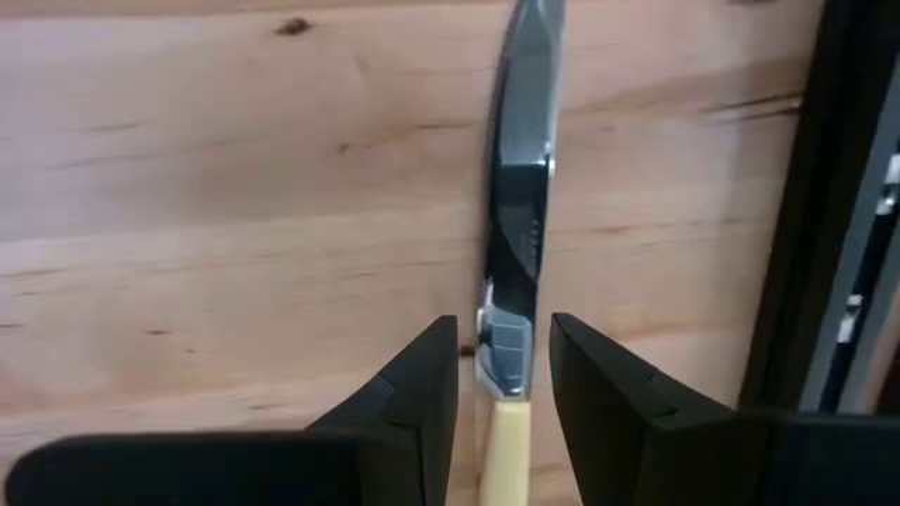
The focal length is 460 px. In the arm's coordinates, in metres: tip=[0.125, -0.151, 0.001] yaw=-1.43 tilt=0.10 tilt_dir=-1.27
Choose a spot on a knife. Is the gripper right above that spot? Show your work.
Knife: at (526, 97)
Spot straight below the gripper: (498, 314)
Offset right in the image ≈ 0.005 m
Offset up in the image ≈ 0.054 m
Image right, in the arm's axes = (cos(yaw), sin(yaw)) = (cos(-1.43), sin(-1.43)) = (0.140, -0.990)
Image up, in the arm's axes = (-sin(yaw), cos(yaw)) = (0.990, 0.140)
Move = offset right × image right + offset up × image up = 0.005 × (0.140, -0.990) + 0.054 × (0.990, 0.140) = (0.054, 0.003) m
Target = tip + move = (0.125, -0.151) + (0.054, 0.003) = (0.179, -0.148) m
Distance to move = √(0.054² + 0.003²) = 0.054 m
Lined up (within 0.02 m)? 0.054 ≥ 0.02, so no
